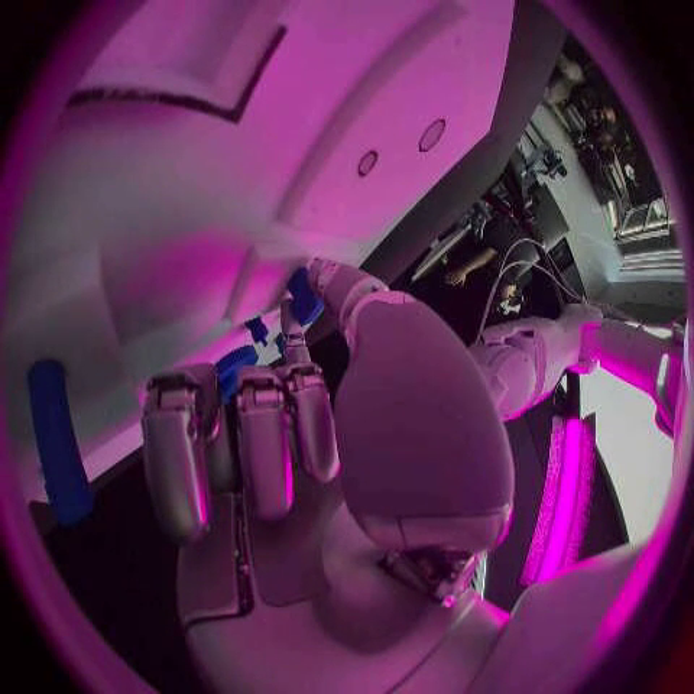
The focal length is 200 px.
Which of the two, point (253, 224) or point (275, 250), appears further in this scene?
point (275, 250)

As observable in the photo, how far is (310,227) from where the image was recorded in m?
0.10

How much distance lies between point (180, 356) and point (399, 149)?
0.529ft

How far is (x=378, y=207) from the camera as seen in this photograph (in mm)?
126

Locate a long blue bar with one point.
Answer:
(58,441)

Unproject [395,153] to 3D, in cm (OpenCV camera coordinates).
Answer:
(2.9, -8.2, 8.2)

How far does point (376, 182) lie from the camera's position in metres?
0.10

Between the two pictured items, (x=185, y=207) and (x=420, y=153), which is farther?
(x=420, y=153)

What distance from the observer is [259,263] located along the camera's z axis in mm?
89

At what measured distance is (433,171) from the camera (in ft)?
0.41

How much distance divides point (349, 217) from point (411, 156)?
50 millimetres

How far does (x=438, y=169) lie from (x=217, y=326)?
0.20 meters

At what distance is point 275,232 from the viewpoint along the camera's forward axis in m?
0.09

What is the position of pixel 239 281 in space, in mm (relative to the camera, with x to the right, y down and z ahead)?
(-55, -28, 94)

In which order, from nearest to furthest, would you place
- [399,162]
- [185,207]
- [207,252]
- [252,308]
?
[185,207], [207,252], [399,162], [252,308]

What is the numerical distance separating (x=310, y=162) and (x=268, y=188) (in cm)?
1.9

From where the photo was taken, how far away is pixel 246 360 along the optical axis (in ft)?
0.56

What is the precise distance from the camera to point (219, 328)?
0.12m
